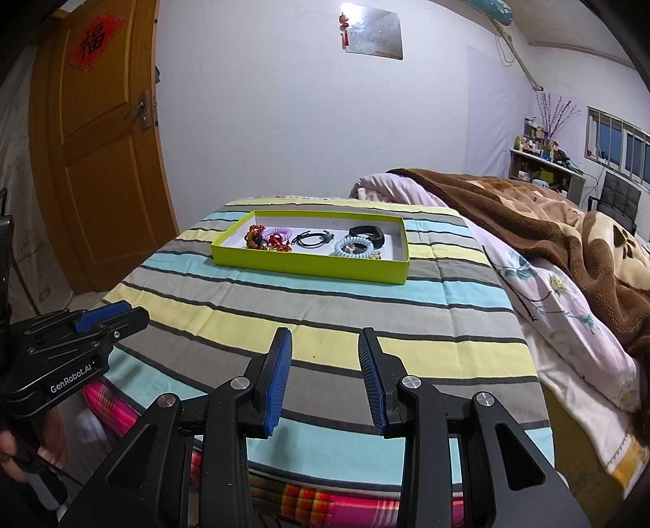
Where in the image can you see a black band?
(369, 232)

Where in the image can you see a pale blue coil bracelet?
[354, 246]

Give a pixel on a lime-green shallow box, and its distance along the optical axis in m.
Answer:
(308, 266), 0.317 m

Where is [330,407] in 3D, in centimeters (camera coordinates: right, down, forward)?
(0.5, 10.4, 17.4)

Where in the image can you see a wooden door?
(105, 142)

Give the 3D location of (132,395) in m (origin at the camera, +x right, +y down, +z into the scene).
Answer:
(-0.180, 0.116, 0.163)

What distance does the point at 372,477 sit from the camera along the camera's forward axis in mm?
121

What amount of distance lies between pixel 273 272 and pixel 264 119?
1204 mm

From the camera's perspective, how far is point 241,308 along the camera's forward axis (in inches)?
10.92

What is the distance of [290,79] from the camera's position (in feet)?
3.481

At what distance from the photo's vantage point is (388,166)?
1.490 meters

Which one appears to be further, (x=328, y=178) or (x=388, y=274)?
(x=328, y=178)

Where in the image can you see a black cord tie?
[312,239]

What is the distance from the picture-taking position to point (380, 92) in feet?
3.959

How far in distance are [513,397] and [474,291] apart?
15.7 centimetres

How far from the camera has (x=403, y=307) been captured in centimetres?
26.9

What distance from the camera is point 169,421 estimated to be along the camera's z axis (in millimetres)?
56

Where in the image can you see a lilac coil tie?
[280,232]

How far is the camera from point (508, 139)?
1.568 metres

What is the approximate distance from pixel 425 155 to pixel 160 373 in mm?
1829

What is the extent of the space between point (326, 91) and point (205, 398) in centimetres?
151.7

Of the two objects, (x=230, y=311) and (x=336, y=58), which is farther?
(x=336, y=58)

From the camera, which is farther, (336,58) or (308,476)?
(336,58)
